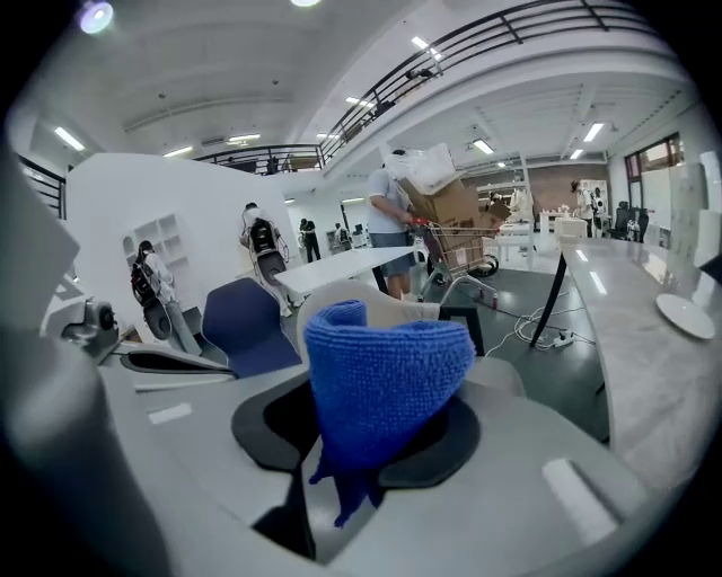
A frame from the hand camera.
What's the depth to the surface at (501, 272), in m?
Around 2.00 m
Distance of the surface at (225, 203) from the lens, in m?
Around 2.11 m
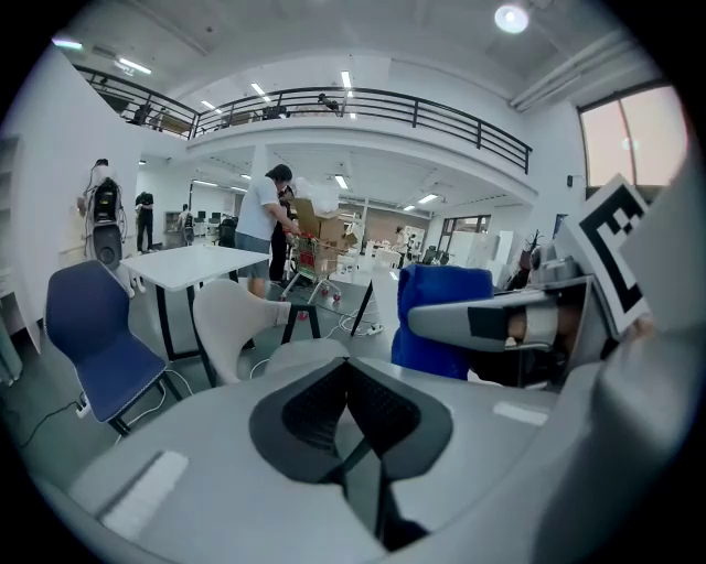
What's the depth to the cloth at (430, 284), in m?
Around 0.13 m
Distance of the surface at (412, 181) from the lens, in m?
Around 4.02 m
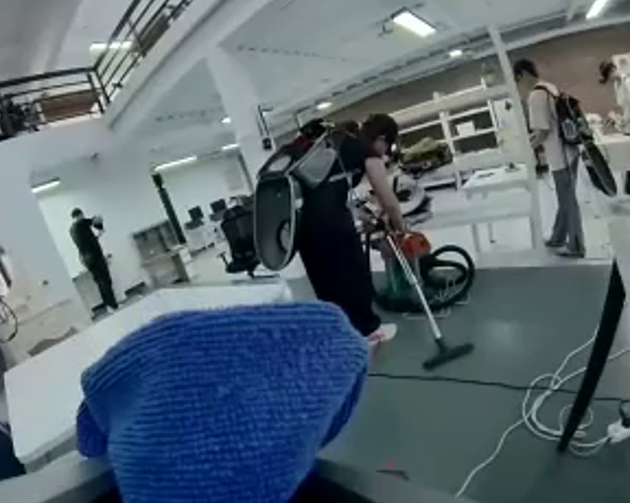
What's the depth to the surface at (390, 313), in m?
Around 2.20 m
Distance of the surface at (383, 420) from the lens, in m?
Around 1.28 m
